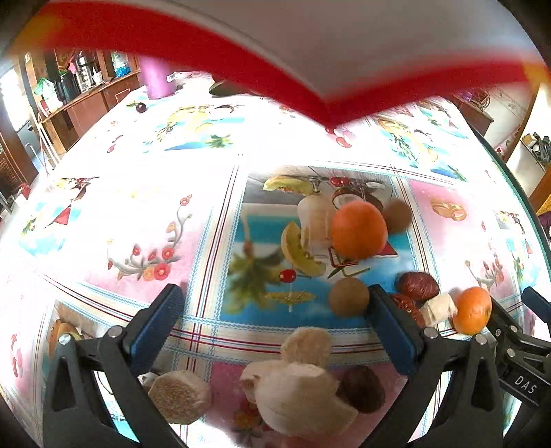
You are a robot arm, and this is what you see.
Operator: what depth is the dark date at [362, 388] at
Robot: 0.071 m.
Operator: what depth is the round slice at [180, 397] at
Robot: 0.057 m.
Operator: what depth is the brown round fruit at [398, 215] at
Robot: 0.133 m.
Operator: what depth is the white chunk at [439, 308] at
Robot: 0.086 m.
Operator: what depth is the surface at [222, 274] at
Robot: 0.118 m.
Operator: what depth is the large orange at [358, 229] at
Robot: 0.107 m.
